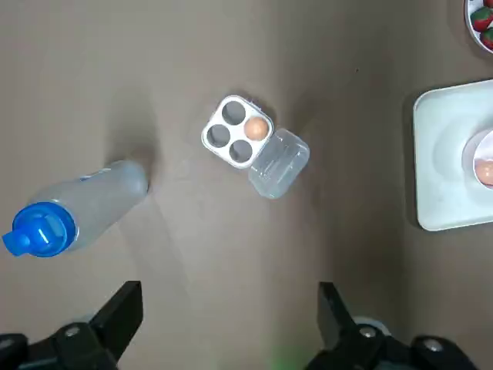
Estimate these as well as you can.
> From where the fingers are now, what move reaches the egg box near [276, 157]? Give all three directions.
right 4.9 centimeters, then up 5.9 centimeters, then forward 34.9 centimeters
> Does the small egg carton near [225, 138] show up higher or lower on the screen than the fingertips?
higher
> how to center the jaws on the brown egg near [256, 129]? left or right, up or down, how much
right 1.6 centimeters, then up 10.6 centimeters
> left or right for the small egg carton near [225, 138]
left
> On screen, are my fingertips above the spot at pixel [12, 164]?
no
